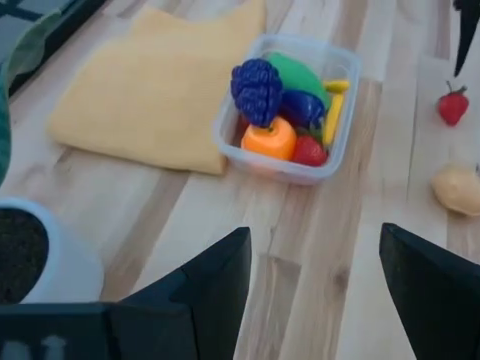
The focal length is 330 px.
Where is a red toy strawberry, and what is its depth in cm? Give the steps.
Pixel: (453, 103)
Opposite edges: (445, 121), (460, 88)
Size in pixels = √((460 - 445)² + (121 - 88)²) = 36 px
Real size ≈ 4.1 cm
Depth = focal length × real size / size in pixels = 330 × 4.1 / 36 = 37.6 cm
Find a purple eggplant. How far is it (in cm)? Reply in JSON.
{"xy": [302, 109], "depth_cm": 31.7}
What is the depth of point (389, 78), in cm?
42.7
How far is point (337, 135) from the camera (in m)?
0.316
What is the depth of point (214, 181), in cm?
32.8
